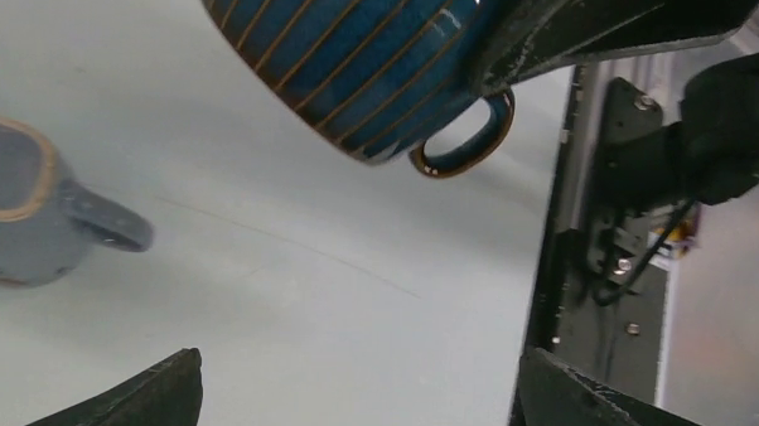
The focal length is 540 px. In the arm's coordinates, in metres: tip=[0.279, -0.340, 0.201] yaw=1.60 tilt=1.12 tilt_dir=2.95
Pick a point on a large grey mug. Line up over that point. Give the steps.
Large grey mug: pixel (18, 221)
Going straight down, the gripper lands at: (226, 383)
Error right in the image: about -0.101 m
Error up in the image: about 0.059 m
Image right, in the arm's axes = (cos(yaw), sin(yaw)) = (cos(1.60), sin(1.60)) = (-0.029, 1.000)
Image up, in the arm's axes = (-sin(yaw), cos(yaw)) = (-1.000, -0.029)
Move = error right * image right + error up * image up = -0.101 * (-0.029, 1.000) + 0.059 * (-1.000, -0.029) = (-0.056, -0.103) m
New position = tip + move = (0.279, -0.340) + (-0.056, -0.103) = (0.223, -0.443) m
Length of the move = sqrt((-0.056)^2 + (-0.103)^2) = 0.117 m
Lined up to begin with (within 0.02 m)? 0.117 >= 0.02, so no
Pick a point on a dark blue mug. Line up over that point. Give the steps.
Dark blue mug: pixel (359, 52)
Going straight down, the gripper lands at: (226, 383)
Error right in the image: about -0.017 m, ignoring height (the point only appears right of the landing spot because of the viewpoint)
Error up in the image: about 0.068 m
Image right, in the arm's axes = (cos(yaw), sin(yaw)) = (cos(1.60), sin(1.60)) = (-0.029, 1.000)
Image up, in the arm's axes = (-sin(yaw), cos(yaw)) = (-1.000, -0.029)
Move = error right * image right + error up * image up = -0.017 * (-0.029, 1.000) + 0.068 * (-1.000, -0.029) = (-0.068, -0.019) m
New position = tip + move = (0.279, -0.340) + (-0.068, -0.019) = (0.211, -0.359) m
Length of the move = sqrt((-0.068)^2 + (-0.019)^2) = 0.071 m
Lined up to begin with (within 0.02 m)? 0.071 >= 0.02, so no
